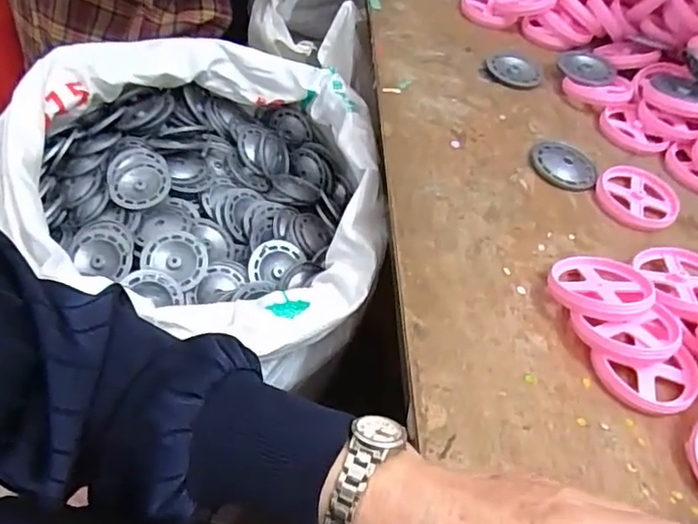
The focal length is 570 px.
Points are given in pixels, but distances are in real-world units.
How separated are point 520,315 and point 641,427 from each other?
0.313ft

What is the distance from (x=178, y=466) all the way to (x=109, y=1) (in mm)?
639

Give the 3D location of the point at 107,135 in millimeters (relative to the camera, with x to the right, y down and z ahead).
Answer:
(-250, -132, 580)

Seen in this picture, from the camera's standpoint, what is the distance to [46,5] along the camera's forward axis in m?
0.725

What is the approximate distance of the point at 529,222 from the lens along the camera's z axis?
45.4 cm

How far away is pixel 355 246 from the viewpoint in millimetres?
467

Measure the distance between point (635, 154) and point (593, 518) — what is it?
39.9 cm

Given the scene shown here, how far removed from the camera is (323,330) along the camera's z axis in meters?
0.413

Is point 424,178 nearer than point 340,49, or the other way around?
point 424,178

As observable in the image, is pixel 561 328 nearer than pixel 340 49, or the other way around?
pixel 561 328

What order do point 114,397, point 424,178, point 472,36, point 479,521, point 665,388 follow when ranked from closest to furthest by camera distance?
point 479,521 < point 114,397 < point 665,388 < point 424,178 < point 472,36

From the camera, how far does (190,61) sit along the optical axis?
1.942 feet

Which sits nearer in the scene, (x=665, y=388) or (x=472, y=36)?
(x=665, y=388)

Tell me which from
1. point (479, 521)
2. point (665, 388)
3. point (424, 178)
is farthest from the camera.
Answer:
point (424, 178)

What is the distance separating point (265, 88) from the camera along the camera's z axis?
0.621 m

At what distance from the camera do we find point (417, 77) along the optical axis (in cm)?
55.3

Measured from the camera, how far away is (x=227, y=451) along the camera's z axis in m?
0.285

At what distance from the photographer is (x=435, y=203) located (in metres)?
0.443

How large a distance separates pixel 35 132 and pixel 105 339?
0.985 feet

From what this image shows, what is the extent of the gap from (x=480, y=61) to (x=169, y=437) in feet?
1.626

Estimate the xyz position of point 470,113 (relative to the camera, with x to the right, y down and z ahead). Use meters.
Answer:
(0.113, -0.138, 0.537)

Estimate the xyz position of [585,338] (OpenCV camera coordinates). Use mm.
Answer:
(151, 49, 376)

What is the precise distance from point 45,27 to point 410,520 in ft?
2.491
